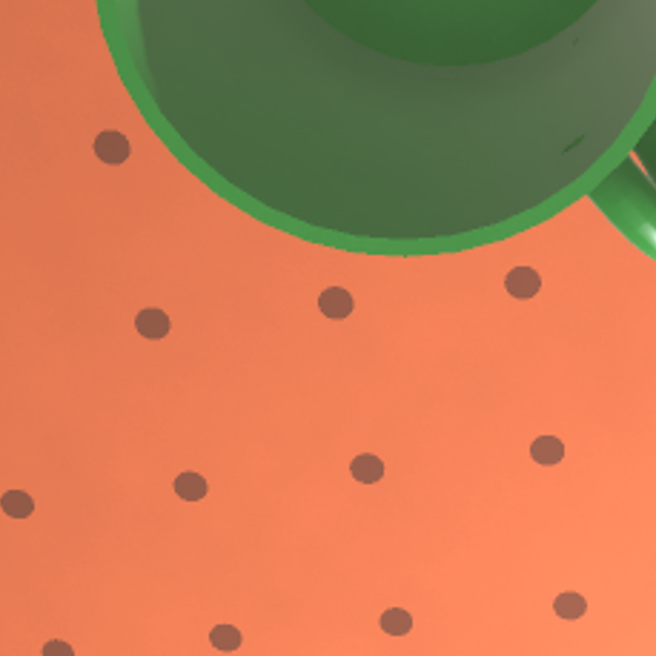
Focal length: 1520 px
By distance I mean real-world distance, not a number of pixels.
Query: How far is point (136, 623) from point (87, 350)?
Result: 3.1 inches
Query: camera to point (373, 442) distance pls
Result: 15.1 inches
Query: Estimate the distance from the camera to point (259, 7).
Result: 12.1 inches
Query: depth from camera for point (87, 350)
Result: 15.1 inches
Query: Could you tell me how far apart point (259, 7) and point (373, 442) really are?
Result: 4.8 inches
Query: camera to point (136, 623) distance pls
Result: 16.4 inches
